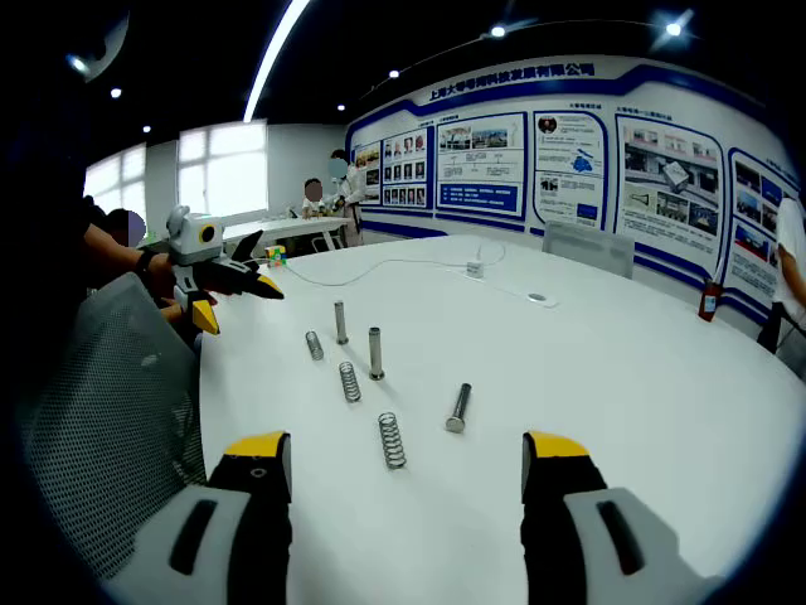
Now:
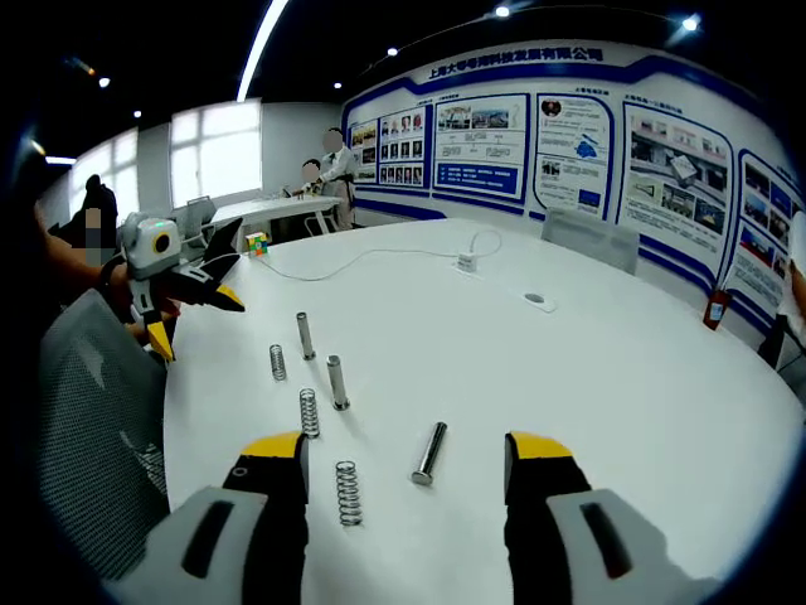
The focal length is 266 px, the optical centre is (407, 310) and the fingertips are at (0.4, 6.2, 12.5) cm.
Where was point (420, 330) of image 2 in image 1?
[439, 321]
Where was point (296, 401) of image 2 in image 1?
[335, 374]
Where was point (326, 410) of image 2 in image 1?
[364, 380]
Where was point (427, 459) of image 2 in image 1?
[458, 409]
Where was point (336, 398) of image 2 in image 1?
[373, 370]
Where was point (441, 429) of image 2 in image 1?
[467, 389]
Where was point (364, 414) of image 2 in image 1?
[398, 382]
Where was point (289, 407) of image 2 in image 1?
[328, 380]
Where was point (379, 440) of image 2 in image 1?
[412, 402]
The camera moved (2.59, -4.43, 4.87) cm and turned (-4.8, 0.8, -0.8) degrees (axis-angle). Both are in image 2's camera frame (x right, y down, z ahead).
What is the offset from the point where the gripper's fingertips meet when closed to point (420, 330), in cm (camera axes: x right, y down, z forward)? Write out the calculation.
In image 1: (439, 321)
Lens distortion: small
Without the rotation = (439, 321) rotated by (4.8, -0.8, 0.8) degrees = (435, 299)
Disparity in y = 299 − 330 = -31 px
Pixels from centre = 299 − 310 = -11 px
Depth = (focal length × move down − pixels from centre × move ahead) ÷ disparity = (266 × (-4.43) − (-11) × 4.87) ÷ (-31) = (-1178.38 − (-53.57)) ÷ (-31) = -1124.81 ÷ (-31) = 36.3 cm
Right of the camera = (x − centre x) × depth ÷ focal length = (420 − 407) × 36.3 ÷ 266 = 1.8 cm
Down from the camera = (y − centre y) × depth ÷ focal length = (330 − 310) × 36.3 ÷ 266 = 2.7 cm
Offset = (right, down, depth) − fingertips = (1.8, 2.7, 36.3) − (0.4, 6.2, 12.5) = (1.4, -3.5, 23.8) cm
Is that point where the fingertips would close? no
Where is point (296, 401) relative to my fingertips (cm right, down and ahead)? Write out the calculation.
In image 1: (335, 374)
Lens distortion: too large to triangulate
Depth ≈ 23.9 cm
Right of the camera ≈ -11.1 cm
Down from the camera ≈ 9.1 cm
Offset = (right, down, depth) − fingertips = (-11.1, 9.1, 23.9) − (0.4, 6.2, 12.5) = (-11.5, 2.9, 11.4) cm
Is that point where the fingertips would close? no
